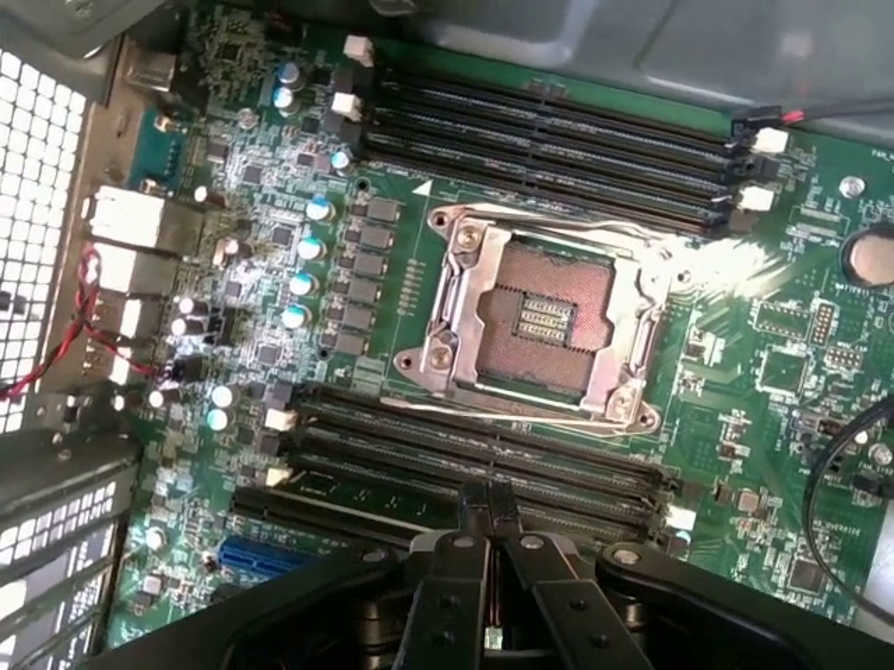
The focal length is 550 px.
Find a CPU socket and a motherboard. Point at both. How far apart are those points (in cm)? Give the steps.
CPU socket: pixel (548, 307), depth: about 20.6 cm
Motherboard: pixel (433, 293), depth: about 21.0 cm
Difference across the image: about 4.3 cm
Depth difference = 21.0 - 20.6 = 0.4 cm
Total distance = sqrt(difference across the image^2 + depth difference^2) = sqrt(4.3^2 + 0.4^2) = 4.3 cm
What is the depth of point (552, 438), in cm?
20.8
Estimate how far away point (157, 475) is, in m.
0.218
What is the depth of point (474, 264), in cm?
20.5
